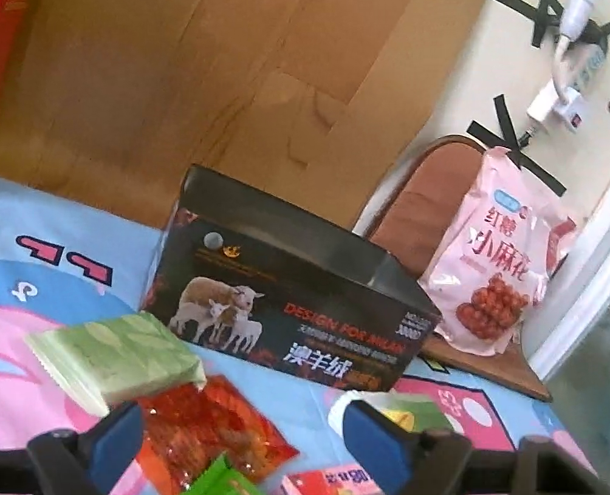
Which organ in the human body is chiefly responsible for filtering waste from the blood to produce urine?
The kidney

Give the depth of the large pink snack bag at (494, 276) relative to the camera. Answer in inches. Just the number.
19.5

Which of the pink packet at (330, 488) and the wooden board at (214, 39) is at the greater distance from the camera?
wooden board

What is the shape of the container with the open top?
The container is a rectangular box.

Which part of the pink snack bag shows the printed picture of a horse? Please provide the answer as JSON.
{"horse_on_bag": false, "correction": "The pink snack bag shows a picture of reddish-brown snack pieces, not a horse."}

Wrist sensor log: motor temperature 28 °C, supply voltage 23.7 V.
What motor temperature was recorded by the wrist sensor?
The recorded motor temperature was 28 °C.

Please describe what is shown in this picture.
The picture shows a dark open box printed with sheep, surrounded by several packaged items on a colourful patterned cloth, with a pink bag leaning against a brown object and the gripper's fingers visible at the bottom edge.

